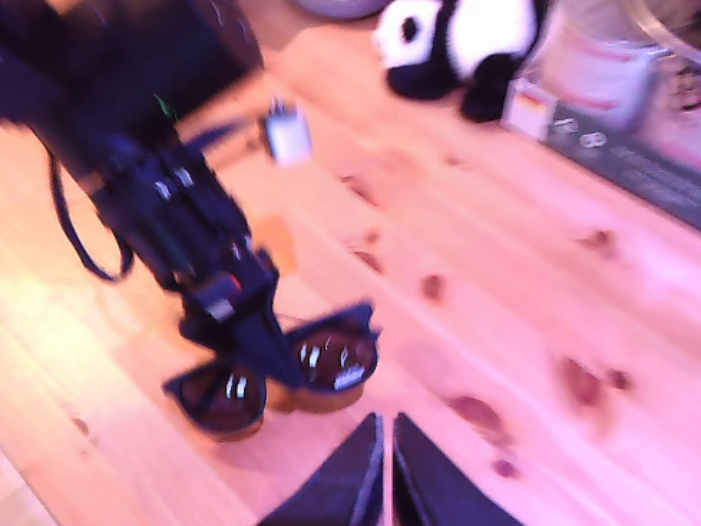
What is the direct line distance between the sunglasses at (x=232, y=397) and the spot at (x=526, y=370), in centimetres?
About 20.8 centimeters.
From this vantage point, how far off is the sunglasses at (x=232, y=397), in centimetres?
About 38.1 centimeters.
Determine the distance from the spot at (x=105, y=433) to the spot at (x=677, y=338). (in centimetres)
About 40.7 centimeters.
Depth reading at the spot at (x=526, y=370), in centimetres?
About 45.3 centimeters.
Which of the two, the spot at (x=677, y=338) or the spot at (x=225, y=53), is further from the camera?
The spot at (x=677, y=338).
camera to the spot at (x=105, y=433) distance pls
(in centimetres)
About 43.0 centimeters.
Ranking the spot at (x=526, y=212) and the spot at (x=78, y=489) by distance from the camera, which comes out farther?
The spot at (x=526, y=212).
